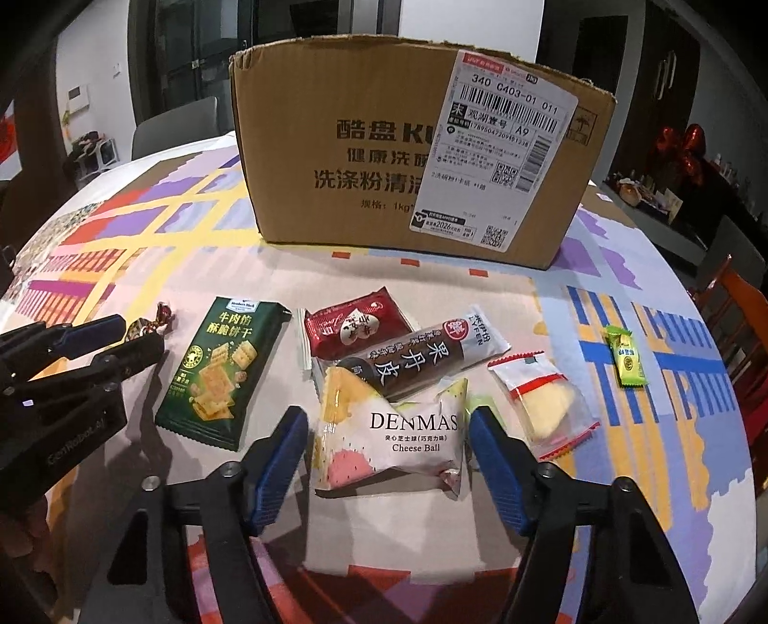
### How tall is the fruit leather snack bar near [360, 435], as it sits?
~3.0 centimeters

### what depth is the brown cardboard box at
~14.4 centimeters

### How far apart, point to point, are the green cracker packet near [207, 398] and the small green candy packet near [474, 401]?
~12.9 centimeters

